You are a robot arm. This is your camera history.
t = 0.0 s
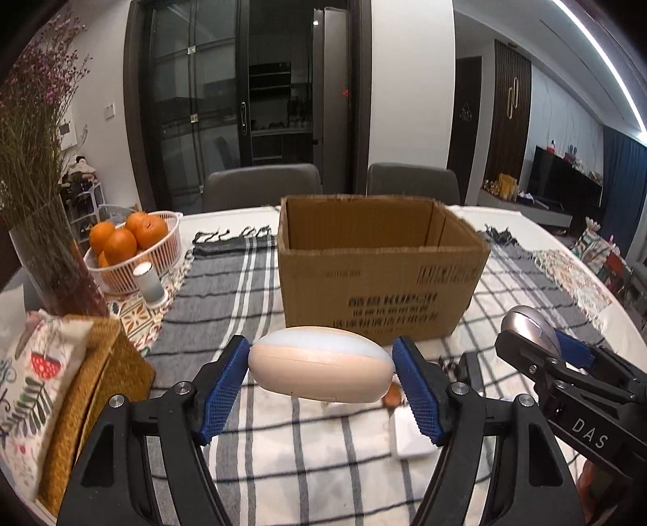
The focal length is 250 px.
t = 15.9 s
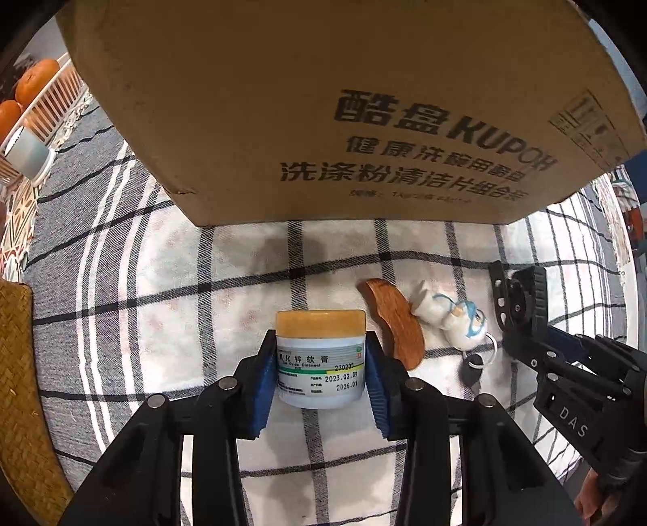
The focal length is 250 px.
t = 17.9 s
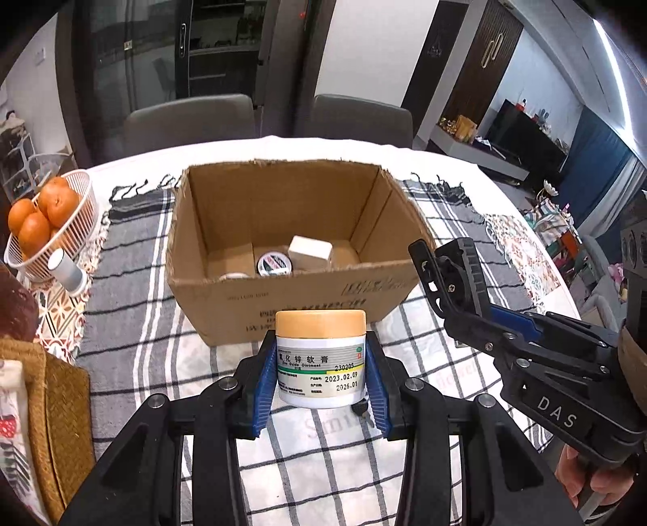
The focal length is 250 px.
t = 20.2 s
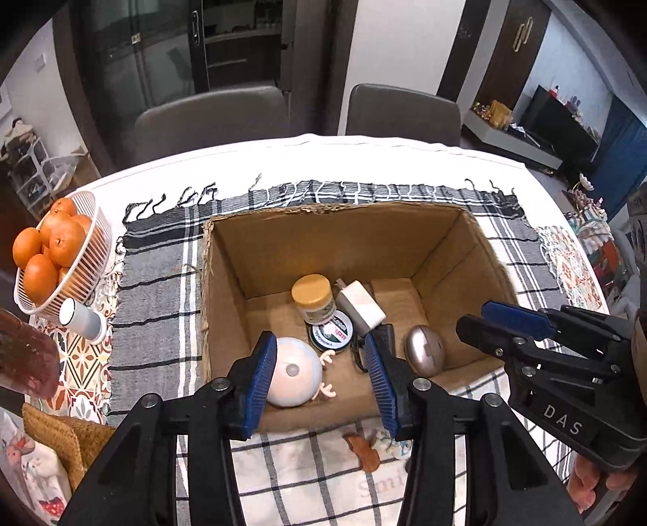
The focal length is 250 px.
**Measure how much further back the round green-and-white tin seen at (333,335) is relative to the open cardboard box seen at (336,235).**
Approximately 2.0 inches

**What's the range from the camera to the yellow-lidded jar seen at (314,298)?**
Approximately 9.5 inches

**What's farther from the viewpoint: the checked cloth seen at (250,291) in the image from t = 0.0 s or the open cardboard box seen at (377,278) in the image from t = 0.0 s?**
The checked cloth

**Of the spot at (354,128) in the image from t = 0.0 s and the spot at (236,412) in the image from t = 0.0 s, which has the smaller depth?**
The spot at (236,412) in the image from t = 0.0 s

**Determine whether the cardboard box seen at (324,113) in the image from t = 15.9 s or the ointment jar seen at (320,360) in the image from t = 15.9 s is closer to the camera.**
The cardboard box

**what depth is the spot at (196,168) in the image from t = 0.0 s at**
Approximately 55.2 inches

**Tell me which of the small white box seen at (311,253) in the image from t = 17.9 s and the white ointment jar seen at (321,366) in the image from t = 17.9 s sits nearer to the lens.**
The white ointment jar

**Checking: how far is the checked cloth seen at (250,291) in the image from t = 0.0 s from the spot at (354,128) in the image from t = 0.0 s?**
Approximately 54.3 inches

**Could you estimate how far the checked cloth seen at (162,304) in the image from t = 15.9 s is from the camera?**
Approximately 4.8 inches

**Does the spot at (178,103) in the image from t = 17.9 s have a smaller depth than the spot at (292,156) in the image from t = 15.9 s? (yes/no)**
No

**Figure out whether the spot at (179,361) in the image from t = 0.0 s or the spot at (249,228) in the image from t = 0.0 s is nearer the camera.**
The spot at (179,361) in the image from t = 0.0 s

